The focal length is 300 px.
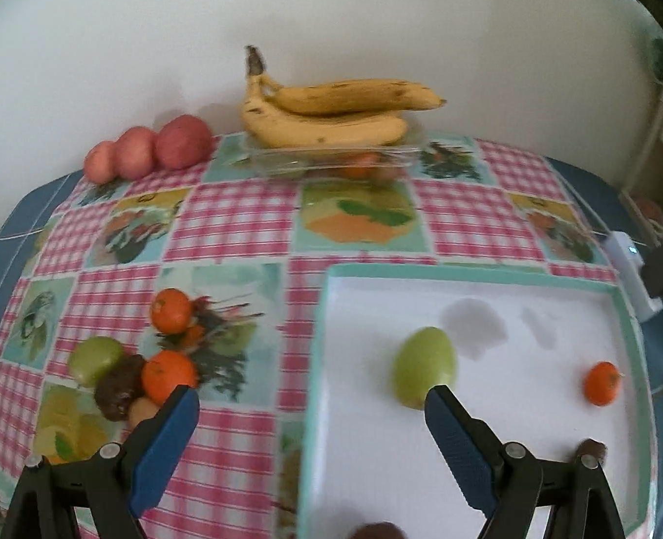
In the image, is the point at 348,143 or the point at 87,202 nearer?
the point at 348,143

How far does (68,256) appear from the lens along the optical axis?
0.266 meters

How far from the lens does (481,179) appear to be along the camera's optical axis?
33.0 cm

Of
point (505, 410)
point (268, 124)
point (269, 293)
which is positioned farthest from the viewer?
point (268, 124)

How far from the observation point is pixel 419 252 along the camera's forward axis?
0.245 meters

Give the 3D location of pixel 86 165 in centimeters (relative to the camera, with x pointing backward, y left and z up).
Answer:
(-32.6, 36.6, 17.6)

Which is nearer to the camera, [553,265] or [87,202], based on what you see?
[553,265]

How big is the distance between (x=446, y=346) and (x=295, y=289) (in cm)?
12.1

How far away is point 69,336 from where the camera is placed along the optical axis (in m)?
0.205

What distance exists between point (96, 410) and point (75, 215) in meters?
0.308

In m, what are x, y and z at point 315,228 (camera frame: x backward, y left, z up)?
(-0.265, 0.014, 0.037)

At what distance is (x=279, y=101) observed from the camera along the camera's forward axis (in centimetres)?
27.6

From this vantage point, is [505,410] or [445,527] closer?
[445,527]

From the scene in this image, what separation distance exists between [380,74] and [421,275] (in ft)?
0.983

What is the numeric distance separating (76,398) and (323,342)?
22.3 cm

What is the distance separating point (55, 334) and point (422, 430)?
1.145 ft

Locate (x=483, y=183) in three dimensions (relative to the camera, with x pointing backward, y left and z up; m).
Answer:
(-0.324, -0.186, 0.110)

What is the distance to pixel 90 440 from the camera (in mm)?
150

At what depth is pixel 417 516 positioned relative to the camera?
5.12 inches

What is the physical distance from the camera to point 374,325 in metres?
0.207

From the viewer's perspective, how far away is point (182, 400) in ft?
0.281

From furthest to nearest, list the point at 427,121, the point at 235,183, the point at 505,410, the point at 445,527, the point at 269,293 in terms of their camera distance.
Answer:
the point at 427,121
the point at 235,183
the point at 269,293
the point at 505,410
the point at 445,527

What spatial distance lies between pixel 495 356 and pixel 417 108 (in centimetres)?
25.3
